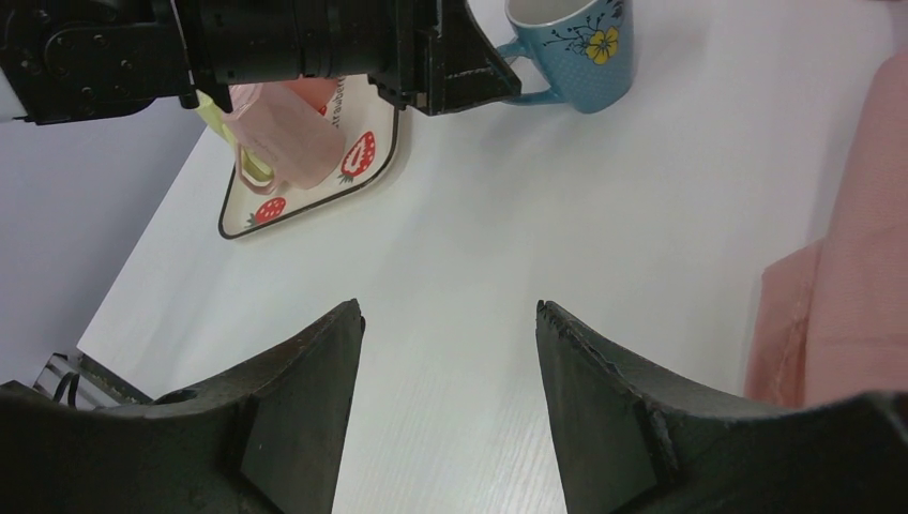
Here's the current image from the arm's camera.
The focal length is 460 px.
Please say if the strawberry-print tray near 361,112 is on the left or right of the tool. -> left
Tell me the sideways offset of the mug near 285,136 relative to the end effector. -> left: 0.168 m
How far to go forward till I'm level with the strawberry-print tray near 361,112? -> about 0.395 m
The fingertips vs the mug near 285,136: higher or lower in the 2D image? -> lower
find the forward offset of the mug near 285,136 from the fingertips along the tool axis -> about 0.313 m
